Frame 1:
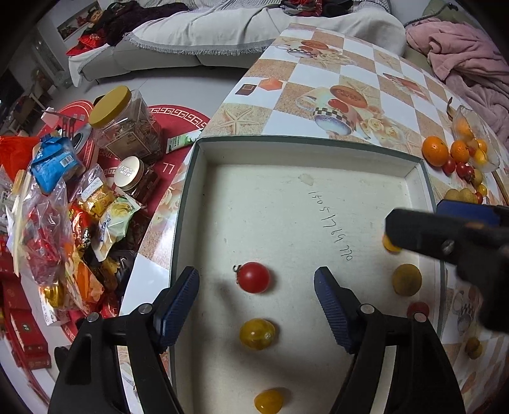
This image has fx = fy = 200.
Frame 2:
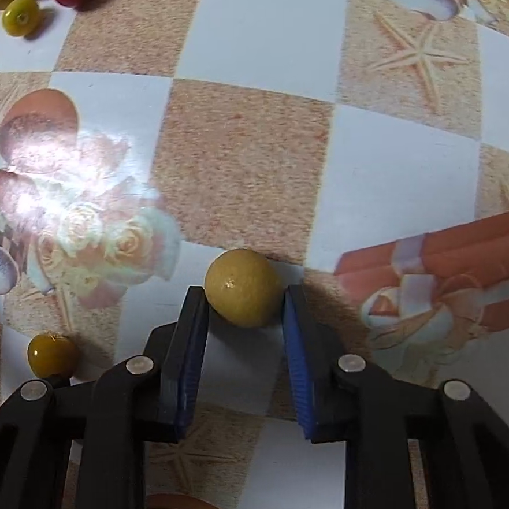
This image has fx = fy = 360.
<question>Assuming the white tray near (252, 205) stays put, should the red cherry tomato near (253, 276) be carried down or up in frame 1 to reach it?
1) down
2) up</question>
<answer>2</answer>
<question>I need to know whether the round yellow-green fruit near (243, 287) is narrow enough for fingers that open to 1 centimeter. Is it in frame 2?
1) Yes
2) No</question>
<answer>2</answer>
